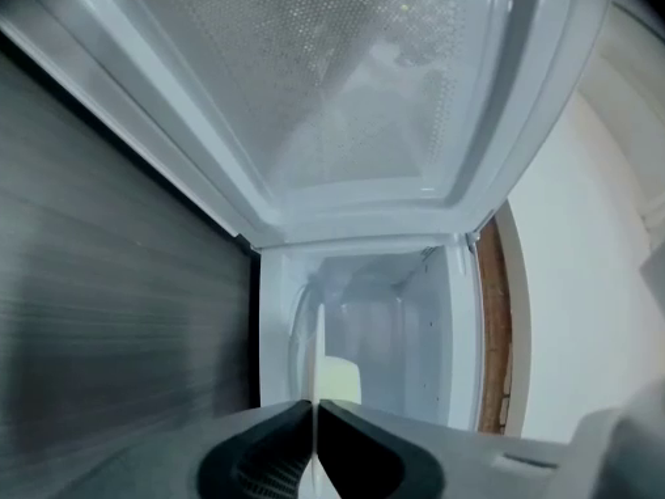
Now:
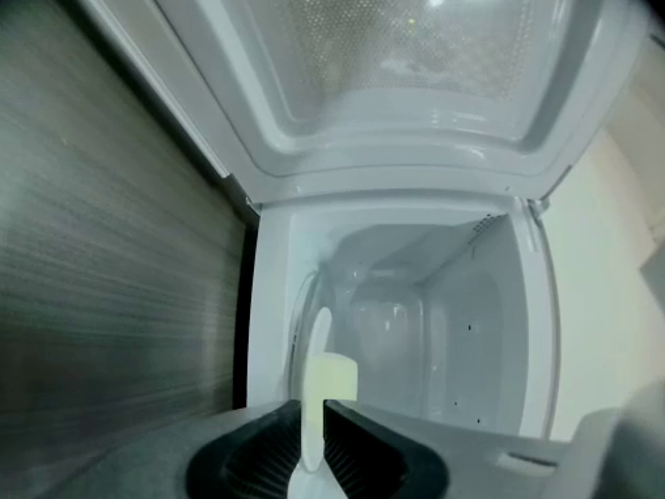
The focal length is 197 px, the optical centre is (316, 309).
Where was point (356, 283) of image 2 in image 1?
[343, 286]
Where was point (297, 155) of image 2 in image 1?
[284, 223]
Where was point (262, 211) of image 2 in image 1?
[262, 251]
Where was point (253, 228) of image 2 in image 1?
[256, 261]
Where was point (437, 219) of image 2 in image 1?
[390, 250]
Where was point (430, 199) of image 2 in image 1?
[380, 240]
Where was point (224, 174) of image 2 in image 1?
[234, 234]
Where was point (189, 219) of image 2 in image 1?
[215, 269]
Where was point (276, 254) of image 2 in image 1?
[274, 283]
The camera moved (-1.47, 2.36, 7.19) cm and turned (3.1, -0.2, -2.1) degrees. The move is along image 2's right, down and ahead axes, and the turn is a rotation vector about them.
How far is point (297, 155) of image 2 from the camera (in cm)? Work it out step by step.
Match in image 1: (284, 223)
Lens distortion: too large to triangulate
Estimated depth ≈ 10.1 cm
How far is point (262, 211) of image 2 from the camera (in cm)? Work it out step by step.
Match in image 1: (262, 251)
Lens distortion: too large to triangulate
Estimated depth ≈ 15.2 cm
